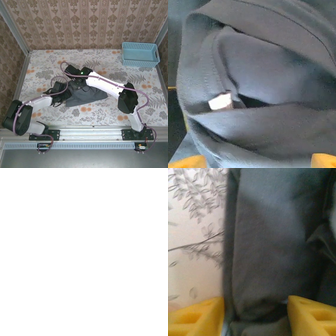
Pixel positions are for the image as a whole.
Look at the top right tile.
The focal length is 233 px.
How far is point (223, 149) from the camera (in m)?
0.137
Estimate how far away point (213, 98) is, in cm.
14.4
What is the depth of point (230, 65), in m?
0.151
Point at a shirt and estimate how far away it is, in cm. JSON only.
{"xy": [302, 83], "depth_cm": 17.0}
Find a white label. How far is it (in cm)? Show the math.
Position in the image: (221, 102)
Endpoints: (209, 105), (231, 100)
Size in pixels = √((231 - 209)² + (105 - 100)²) = 23 px
Actual size ≈ 1.4 cm
Distance = focal length × actual size / size in pixels = 233 × 1.4 / 23 = 14.2 cm
